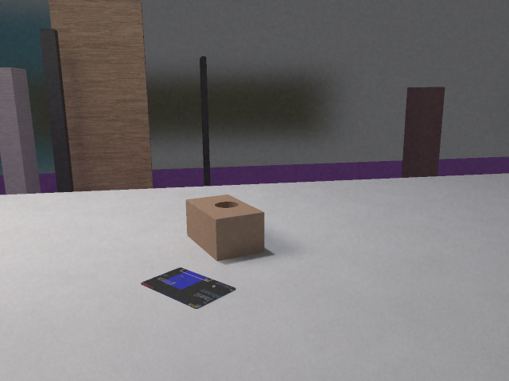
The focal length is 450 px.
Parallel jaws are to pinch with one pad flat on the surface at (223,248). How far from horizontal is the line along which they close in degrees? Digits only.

0

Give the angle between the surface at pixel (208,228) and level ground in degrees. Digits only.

90

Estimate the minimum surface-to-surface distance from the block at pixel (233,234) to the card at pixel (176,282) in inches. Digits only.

1.5

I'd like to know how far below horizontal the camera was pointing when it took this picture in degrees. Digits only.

13

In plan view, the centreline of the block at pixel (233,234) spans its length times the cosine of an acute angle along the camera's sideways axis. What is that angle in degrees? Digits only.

63

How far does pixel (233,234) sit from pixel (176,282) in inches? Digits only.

3.6

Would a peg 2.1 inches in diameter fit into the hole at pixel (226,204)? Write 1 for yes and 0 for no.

0

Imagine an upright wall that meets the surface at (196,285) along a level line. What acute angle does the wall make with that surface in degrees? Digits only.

90

